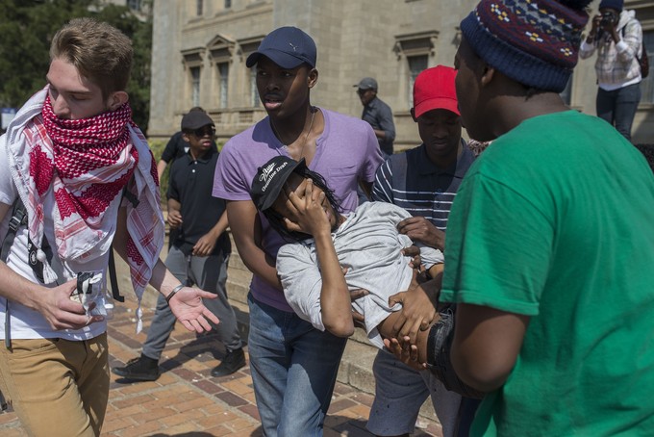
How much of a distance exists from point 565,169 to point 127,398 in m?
4.75

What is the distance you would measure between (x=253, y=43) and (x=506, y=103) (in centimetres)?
3018

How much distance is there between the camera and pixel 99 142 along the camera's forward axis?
2.60 m

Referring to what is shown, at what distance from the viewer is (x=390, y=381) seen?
3219 millimetres

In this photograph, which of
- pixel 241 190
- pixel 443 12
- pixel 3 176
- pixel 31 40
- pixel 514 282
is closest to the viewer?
pixel 514 282

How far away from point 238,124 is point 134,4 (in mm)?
30230

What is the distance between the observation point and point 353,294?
252 cm

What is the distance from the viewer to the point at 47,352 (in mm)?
2600

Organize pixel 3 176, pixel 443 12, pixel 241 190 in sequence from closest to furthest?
pixel 3 176 < pixel 241 190 < pixel 443 12

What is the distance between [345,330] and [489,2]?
1339 millimetres

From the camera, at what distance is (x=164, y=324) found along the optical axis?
19.2 ft

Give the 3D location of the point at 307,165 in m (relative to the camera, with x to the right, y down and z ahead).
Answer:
(-0.09, -0.26, 3.04)

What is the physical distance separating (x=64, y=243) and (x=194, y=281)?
3728mm

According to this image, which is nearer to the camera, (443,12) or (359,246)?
(359,246)

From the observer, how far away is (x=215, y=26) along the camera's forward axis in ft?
107

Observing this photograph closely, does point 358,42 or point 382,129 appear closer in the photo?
point 382,129

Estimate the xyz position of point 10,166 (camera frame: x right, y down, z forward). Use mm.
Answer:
(-1213, -201, 2424)

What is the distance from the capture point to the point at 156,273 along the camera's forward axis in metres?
3.07

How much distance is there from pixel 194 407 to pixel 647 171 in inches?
172

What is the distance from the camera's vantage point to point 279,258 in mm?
2734

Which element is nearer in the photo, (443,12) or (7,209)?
(7,209)

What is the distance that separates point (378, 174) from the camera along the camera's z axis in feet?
10.9

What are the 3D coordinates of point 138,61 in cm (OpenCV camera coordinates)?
(-1159, -970, 3906)
